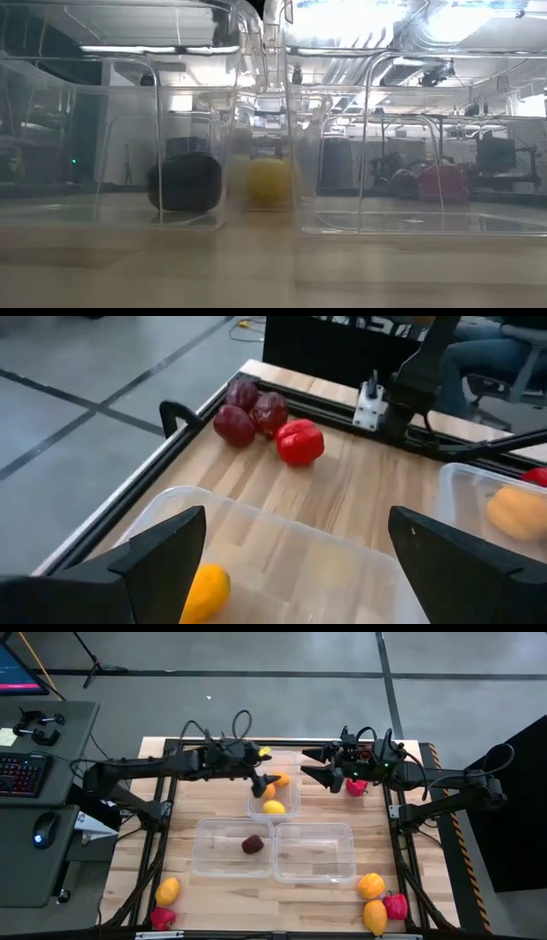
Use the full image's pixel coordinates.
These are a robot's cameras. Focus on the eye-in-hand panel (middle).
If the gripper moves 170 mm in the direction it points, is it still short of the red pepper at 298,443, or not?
Yes.
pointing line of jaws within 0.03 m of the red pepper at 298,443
No.
